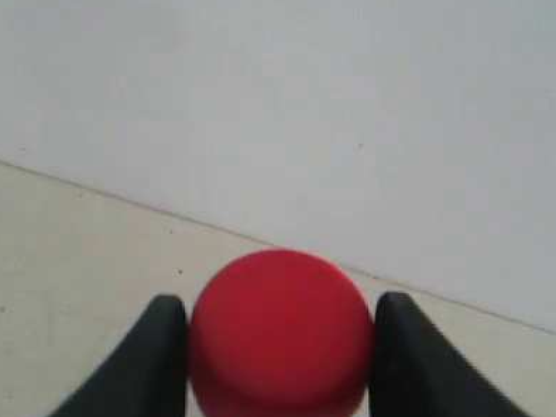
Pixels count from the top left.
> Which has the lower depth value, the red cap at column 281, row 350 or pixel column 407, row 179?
The red cap at column 281, row 350.
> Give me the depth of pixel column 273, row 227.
399 mm.
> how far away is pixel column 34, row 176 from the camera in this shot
375 mm.
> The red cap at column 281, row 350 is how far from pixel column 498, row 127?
239 mm.
